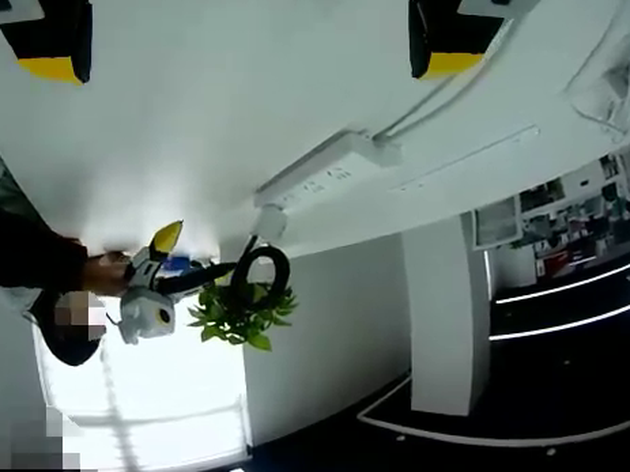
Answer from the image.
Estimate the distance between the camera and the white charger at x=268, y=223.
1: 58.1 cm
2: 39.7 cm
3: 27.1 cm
2
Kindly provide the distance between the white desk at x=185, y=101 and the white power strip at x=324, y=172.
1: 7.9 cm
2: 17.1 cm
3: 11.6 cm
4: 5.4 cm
2
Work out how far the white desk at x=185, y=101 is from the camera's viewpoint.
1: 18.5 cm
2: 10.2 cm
1
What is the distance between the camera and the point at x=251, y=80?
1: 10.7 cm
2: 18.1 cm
2
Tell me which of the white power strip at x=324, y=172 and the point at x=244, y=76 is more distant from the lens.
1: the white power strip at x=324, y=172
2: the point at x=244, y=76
1
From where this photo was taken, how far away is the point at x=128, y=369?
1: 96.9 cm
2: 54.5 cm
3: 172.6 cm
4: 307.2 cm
3
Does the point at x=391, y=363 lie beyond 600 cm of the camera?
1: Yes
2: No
2
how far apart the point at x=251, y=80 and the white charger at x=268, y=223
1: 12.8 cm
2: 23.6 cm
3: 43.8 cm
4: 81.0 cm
2
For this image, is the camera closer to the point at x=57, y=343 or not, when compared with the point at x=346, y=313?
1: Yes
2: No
1
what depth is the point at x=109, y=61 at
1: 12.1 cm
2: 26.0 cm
1
